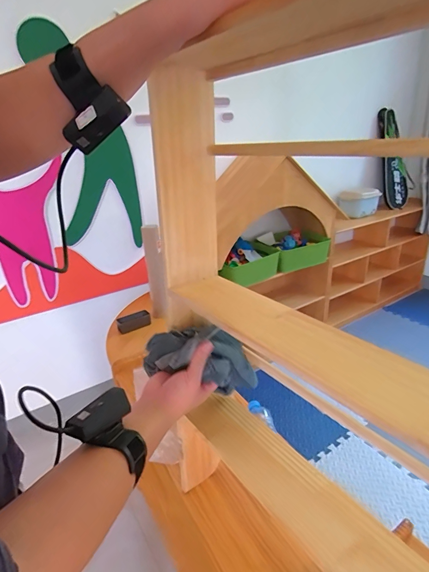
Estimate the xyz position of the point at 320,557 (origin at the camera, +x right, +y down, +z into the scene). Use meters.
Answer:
(0.126, 0.323, 0.406)

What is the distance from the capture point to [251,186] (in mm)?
1570

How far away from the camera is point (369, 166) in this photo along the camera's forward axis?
2.23m

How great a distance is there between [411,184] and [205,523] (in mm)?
2281

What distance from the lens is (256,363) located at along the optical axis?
0.55 m

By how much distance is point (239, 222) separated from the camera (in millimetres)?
1639

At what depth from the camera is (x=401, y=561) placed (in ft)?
1.30

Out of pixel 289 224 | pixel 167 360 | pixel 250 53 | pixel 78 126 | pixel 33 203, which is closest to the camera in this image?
pixel 78 126

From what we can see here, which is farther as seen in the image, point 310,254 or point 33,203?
point 310,254

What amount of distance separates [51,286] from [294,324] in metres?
1.33

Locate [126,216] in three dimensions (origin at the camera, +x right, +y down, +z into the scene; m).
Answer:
(-0.390, -0.310, 1.520)

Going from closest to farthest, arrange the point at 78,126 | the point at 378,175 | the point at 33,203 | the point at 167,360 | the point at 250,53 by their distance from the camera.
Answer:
the point at 78,126 < the point at 250,53 < the point at 167,360 < the point at 33,203 < the point at 378,175

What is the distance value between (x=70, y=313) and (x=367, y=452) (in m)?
1.36

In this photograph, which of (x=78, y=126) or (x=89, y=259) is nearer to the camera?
(x=78, y=126)

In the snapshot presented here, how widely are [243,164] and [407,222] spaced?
5.197 feet

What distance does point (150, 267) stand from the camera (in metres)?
1.39

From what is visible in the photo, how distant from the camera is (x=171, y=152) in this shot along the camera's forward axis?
48.7 cm

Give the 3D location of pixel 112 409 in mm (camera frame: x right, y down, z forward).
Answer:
(-116, 141, 390)

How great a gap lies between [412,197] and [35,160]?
7.946 feet

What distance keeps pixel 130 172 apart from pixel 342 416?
1356 mm

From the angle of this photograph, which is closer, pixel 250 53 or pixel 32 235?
pixel 250 53

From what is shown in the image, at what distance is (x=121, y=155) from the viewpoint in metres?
1.45

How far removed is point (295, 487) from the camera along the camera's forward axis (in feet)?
1.59
